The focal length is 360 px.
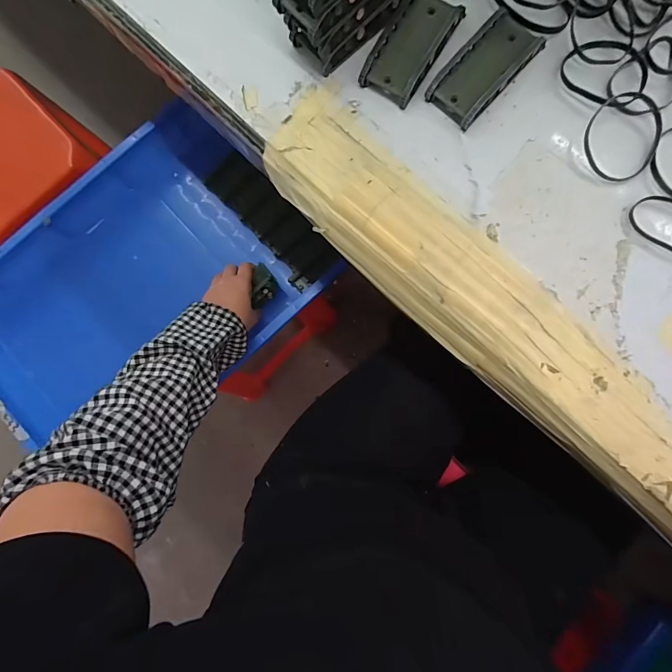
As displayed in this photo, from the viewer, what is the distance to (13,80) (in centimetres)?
65.0

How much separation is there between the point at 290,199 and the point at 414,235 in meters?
0.112

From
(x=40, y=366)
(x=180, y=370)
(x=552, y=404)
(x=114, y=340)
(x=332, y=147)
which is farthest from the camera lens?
(x=114, y=340)

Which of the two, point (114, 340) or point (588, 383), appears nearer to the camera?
point (588, 383)

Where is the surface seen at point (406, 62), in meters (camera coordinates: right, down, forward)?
(0.055, -0.212, 0.280)

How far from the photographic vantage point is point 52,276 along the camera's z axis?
0.570 meters

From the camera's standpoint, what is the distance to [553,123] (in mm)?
283

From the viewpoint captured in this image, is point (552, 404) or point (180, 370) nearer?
point (552, 404)

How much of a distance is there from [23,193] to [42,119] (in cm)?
13.3

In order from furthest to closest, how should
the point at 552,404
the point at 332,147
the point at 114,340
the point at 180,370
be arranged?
the point at 114,340
the point at 180,370
the point at 332,147
the point at 552,404

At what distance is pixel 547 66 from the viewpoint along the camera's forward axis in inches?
11.30

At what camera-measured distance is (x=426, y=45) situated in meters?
0.278

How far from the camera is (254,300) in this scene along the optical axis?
51.5 cm

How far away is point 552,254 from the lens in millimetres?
271

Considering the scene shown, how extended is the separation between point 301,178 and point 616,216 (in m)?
0.244

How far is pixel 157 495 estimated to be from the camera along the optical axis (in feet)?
0.981

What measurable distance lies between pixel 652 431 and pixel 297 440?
354 mm

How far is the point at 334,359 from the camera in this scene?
3.421ft

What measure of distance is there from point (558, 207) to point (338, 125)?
183 mm

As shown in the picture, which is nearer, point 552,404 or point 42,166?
point 552,404

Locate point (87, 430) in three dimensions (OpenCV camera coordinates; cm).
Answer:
(-20.9, 7.9, 30.6)

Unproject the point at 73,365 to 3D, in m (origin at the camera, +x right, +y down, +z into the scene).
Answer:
(-0.433, 0.049, 0.601)

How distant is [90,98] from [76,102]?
0.161ft
